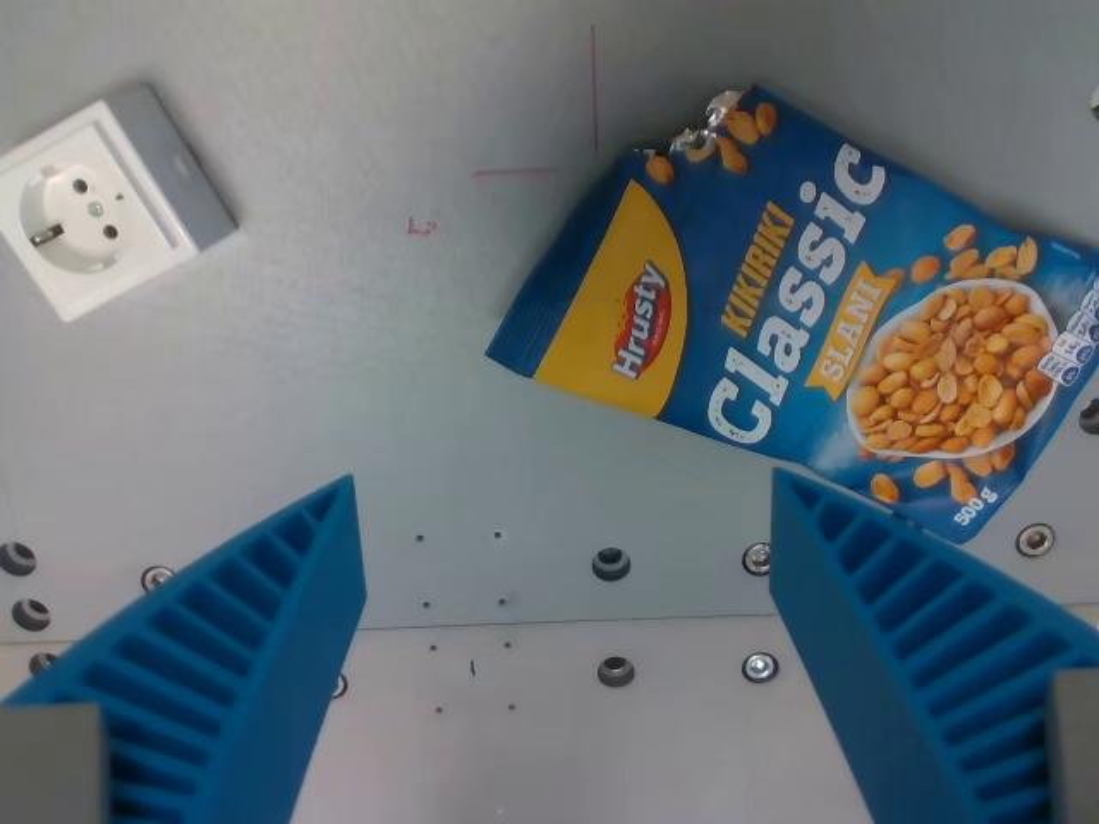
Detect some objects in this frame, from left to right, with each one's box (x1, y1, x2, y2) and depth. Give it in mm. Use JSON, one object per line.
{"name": "white power socket", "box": [0, 86, 235, 321], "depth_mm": 385}
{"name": "blue peanut bag", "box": [488, 88, 1099, 542], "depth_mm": 399}

